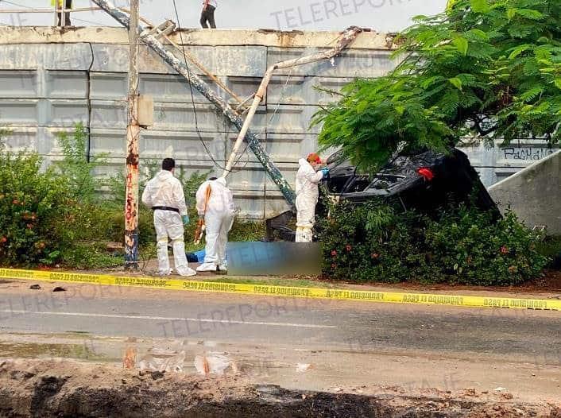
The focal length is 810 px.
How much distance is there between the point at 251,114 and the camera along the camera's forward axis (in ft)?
53.2

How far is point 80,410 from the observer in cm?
537

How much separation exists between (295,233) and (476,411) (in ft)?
29.3

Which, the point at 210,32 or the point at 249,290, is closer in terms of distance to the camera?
the point at 249,290

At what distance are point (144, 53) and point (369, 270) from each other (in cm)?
780

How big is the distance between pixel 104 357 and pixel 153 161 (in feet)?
35.9

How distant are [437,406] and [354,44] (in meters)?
12.5

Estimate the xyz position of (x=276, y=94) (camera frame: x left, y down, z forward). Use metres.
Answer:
(0.07, -2.40, 16.84)

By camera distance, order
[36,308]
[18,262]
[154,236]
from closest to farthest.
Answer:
[36,308], [18,262], [154,236]

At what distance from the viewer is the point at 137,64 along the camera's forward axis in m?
12.1

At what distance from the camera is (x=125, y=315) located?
870 cm

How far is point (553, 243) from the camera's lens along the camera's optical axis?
43.2 ft

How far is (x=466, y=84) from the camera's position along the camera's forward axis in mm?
10352

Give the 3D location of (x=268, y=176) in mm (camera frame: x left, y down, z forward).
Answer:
(257, -671, 16797)

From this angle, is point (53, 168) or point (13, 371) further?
point (53, 168)

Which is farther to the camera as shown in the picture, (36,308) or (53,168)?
(53,168)

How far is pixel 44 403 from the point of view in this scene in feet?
17.8

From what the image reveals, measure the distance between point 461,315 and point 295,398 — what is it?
440 centimetres

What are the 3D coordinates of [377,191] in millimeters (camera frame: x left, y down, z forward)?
(-1497, -277, 12492)

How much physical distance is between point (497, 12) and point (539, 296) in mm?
3845

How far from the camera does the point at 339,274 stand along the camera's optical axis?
39.2 feet

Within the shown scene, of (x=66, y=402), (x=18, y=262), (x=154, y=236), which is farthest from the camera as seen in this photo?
(x=154, y=236)

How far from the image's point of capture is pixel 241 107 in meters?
16.7
